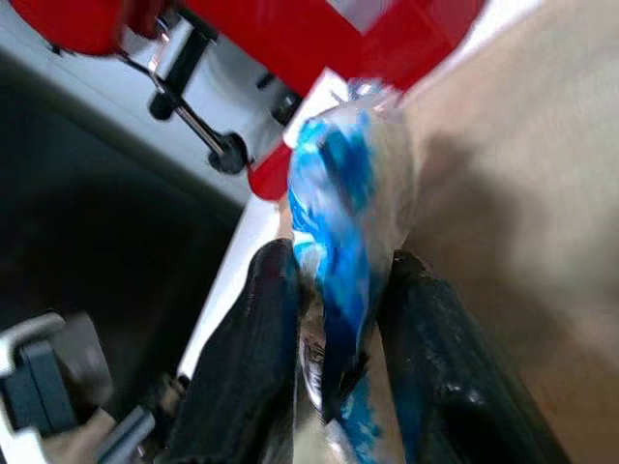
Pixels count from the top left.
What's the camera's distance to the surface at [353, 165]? 7.5 cm
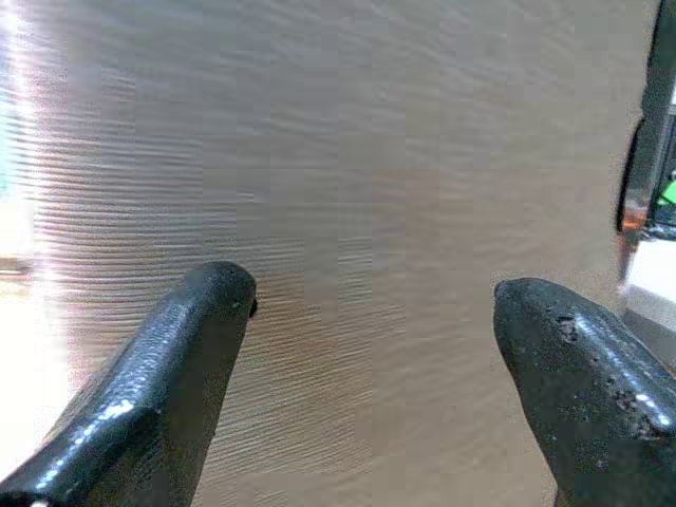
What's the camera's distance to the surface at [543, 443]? 7.9 cm
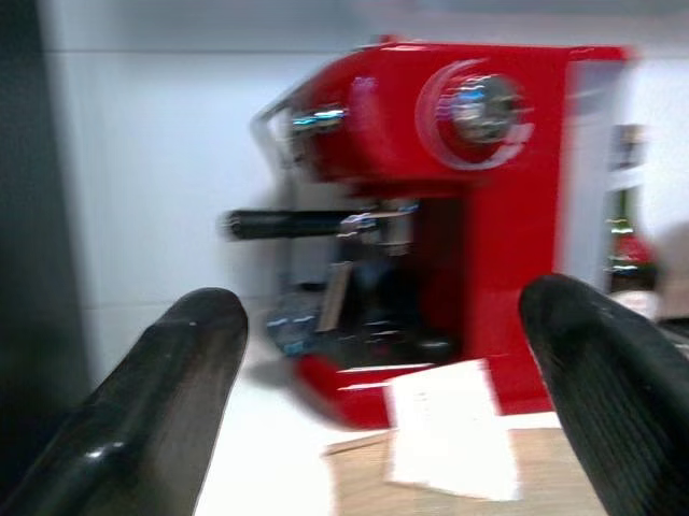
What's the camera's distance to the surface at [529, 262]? 33.0 cm
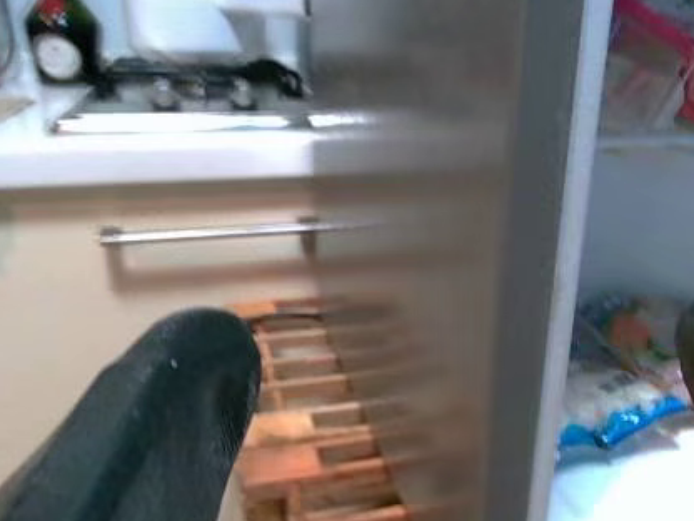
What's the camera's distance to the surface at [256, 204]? 65.7 cm
